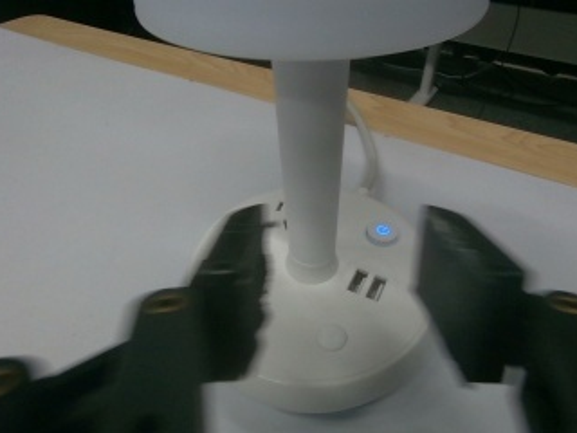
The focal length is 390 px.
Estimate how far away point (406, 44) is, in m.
0.077
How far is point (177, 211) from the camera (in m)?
0.251
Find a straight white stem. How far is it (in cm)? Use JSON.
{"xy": [311, 172], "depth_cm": 13.5}
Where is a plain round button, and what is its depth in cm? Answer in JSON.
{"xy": [330, 336], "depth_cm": 15.6}
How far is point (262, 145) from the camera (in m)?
0.306
